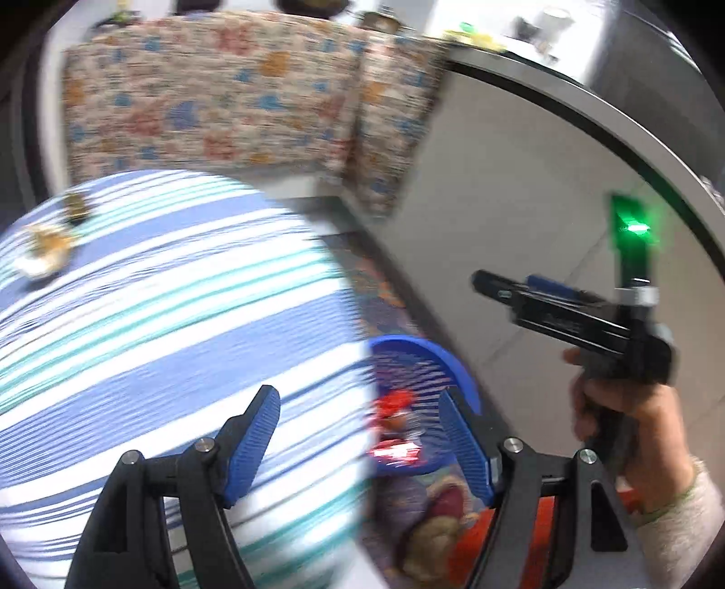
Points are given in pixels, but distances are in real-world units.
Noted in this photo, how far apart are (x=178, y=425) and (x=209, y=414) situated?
0.022 meters

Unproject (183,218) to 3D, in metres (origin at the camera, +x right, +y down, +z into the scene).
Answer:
(-0.195, -0.105, 0.257)

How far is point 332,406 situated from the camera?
171 mm

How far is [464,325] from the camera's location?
0.706 metres

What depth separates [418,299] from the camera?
83.9 cm

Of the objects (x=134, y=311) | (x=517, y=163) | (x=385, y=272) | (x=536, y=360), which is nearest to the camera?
(x=134, y=311)

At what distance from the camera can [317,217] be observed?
3.667ft

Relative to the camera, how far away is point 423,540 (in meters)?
0.402

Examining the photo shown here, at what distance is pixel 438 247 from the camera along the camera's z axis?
715mm

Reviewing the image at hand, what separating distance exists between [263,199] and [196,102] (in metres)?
0.576

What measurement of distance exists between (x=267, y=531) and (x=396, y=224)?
84.6 centimetres

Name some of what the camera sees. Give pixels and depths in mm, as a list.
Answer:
- bin (422, 385): 578 mm
- grey wall (521, 190): 460 mm

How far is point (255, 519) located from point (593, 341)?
234mm

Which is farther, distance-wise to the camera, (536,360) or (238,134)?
(238,134)

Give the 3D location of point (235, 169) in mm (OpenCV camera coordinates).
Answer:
(-397, -464, 761)

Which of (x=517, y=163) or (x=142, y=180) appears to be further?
(x=517, y=163)

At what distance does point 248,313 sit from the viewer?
202 millimetres

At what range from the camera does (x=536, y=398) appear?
0.539m
